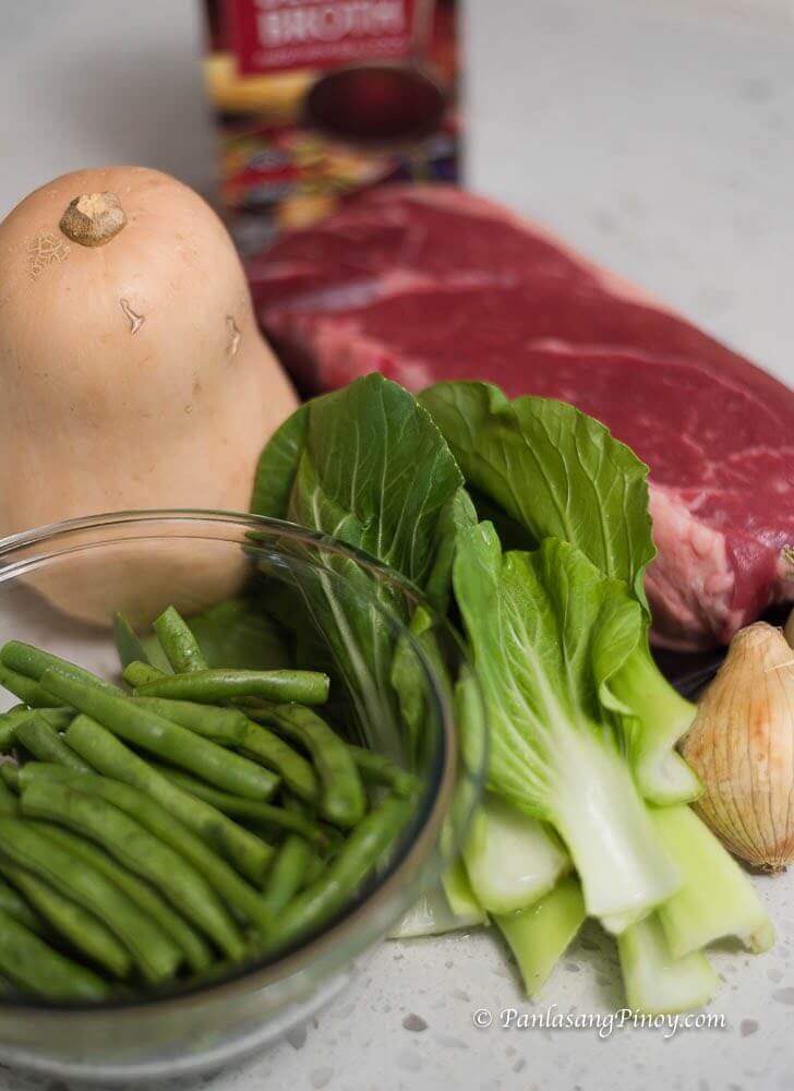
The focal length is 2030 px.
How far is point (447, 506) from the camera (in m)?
0.584
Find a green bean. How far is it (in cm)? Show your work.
Pixel: (166, 739)
Endpoints: (44, 678), (273, 791)
Size in pixels = √((273 - 44)² + (791 - 678)²) = 255 px
Physical size ≈ 6.9 cm
Distance = focal length · physical size / size in pixels = 2030 · 6.9 / 255 = 54.9 cm
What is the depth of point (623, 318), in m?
0.689
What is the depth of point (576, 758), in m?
0.567
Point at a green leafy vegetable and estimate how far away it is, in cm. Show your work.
Pixel: (587, 516)
Endpoints: (489, 385), (698, 791)
Size in pixels = √((698 - 489)² + (791 - 385)²) = 457 px
Physical size ≈ 13.4 cm
Distance = focal length · physical size / size in pixels = 2030 · 13.4 / 457 = 59.5 cm
